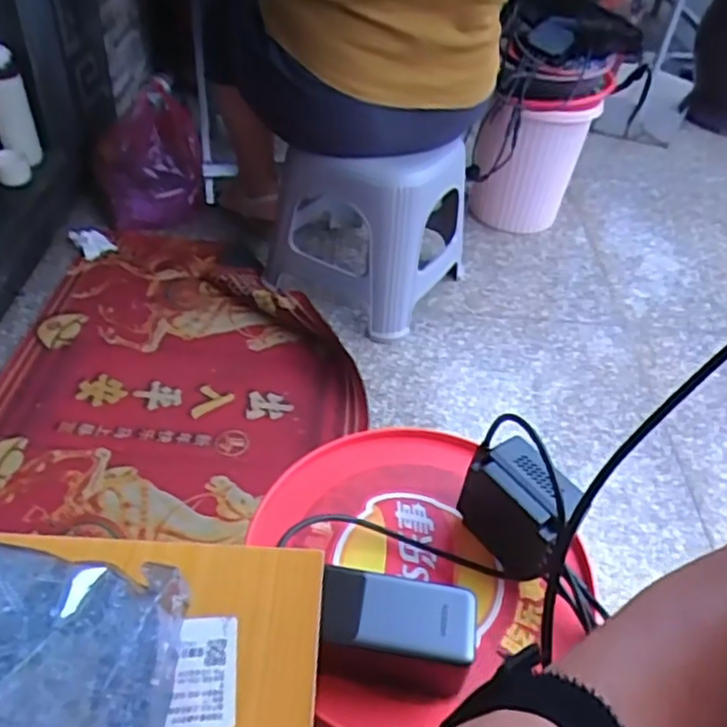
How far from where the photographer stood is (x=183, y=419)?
105.3 centimetres

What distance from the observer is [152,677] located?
274 mm

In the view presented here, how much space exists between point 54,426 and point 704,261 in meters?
1.35

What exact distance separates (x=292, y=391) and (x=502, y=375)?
1.191 ft

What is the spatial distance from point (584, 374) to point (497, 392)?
170 millimetres

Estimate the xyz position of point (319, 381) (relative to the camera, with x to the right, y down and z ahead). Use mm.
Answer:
(-72, 30, 1120)

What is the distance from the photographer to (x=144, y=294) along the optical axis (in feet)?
4.22

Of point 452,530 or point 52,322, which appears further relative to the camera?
point 52,322

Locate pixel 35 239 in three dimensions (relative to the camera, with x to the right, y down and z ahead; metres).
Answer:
(-0.630, -0.239, 1.324)

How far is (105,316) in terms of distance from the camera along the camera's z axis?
1209mm

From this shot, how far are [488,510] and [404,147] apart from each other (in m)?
0.71

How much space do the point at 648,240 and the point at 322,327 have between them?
0.88 m

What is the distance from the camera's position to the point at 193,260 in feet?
4.47

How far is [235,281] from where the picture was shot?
49.42 inches

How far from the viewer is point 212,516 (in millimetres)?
932

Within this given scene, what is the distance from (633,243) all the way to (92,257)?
1159 mm

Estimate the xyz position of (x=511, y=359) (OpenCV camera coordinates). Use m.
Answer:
(0.262, -0.007, 1.219)

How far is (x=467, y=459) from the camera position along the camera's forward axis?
0.59m

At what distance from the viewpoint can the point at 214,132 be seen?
4.940ft

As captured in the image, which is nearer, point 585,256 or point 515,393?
point 515,393

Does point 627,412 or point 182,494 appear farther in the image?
point 627,412

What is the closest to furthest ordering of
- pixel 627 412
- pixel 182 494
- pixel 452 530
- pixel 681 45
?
pixel 452 530 → pixel 182 494 → pixel 627 412 → pixel 681 45

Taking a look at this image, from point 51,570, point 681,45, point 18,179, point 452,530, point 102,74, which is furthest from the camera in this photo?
point 681,45
